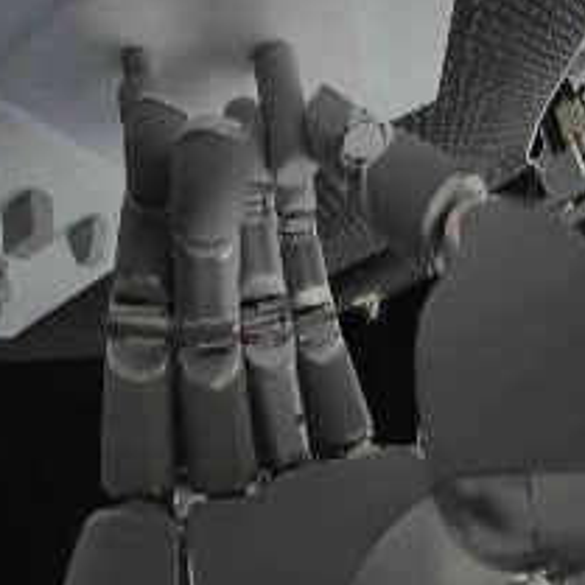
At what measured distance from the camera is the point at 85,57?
0.10 m

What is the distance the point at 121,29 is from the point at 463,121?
0.26 m

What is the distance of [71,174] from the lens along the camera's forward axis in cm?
14.7

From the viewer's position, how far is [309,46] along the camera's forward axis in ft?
0.45

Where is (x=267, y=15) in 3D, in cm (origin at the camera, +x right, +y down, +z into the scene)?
(-1.1, -7.4, 11.4)

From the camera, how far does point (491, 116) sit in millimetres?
275

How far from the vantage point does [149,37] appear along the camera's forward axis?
0.336 feet

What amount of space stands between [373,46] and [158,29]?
0.10 meters

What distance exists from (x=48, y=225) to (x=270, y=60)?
0.11 metres

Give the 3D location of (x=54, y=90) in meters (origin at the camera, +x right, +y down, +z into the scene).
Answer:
(-0.081, -0.049, 0.106)

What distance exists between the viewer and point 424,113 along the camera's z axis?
0.24 m

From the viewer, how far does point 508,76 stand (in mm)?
220

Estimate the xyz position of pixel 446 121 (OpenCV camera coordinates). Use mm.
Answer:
(116, -105, 258)

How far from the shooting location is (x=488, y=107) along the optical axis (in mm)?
257

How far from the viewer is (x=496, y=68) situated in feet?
0.68
